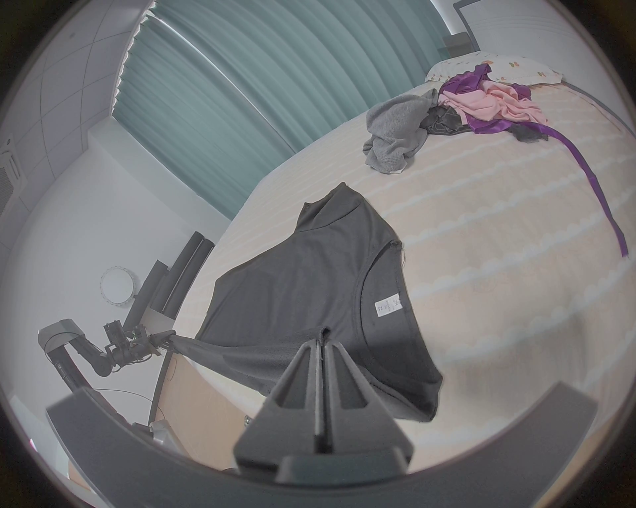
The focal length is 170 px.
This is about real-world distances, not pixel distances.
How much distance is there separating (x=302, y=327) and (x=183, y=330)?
26.94 inches

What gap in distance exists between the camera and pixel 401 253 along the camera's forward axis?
222mm

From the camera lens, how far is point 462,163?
0.755ft

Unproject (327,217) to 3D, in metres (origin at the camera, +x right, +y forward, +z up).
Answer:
(0.021, 0.366, 0.080)

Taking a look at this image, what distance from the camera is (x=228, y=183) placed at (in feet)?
6.594

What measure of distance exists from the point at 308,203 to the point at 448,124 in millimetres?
409

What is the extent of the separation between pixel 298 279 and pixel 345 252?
0.101 m

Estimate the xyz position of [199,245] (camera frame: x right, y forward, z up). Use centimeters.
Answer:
(-164.4, 211.9, 12.9)

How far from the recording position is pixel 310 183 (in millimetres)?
591

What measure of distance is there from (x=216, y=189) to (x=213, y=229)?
62.1 cm

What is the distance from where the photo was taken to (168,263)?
1.749m

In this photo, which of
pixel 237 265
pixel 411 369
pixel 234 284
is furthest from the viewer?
pixel 237 265

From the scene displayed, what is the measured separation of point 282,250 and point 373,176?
279mm

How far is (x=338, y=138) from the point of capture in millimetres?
796

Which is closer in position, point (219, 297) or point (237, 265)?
point (219, 297)

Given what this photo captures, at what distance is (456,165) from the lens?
237 millimetres

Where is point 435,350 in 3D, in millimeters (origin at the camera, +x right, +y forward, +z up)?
(117, 135, -94)

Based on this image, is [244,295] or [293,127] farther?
[293,127]

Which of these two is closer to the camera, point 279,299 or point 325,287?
point 325,287

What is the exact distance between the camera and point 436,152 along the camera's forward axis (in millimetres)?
287

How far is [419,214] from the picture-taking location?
0.237m

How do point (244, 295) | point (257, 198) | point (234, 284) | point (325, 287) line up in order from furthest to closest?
point (257, 198) > point (234, 284) > point (244, 295) > point (325, 287)

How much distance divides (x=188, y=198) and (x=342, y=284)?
9.289 ft
